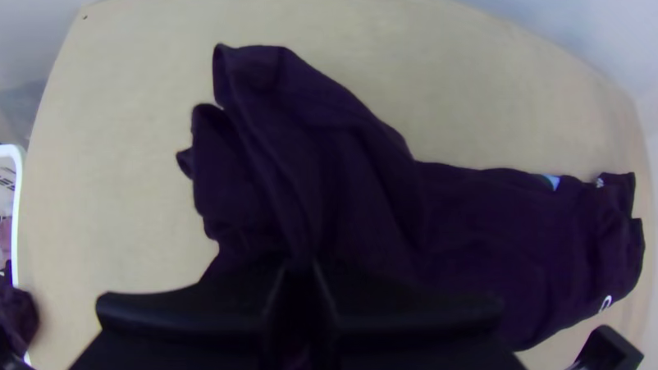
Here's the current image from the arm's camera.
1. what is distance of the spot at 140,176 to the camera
Around 20.0 centimetres
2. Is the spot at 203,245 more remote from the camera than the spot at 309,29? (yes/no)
No
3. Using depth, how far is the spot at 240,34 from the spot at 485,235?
Around 29.1 centimetres
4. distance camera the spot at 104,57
Around 21.4 centimetres
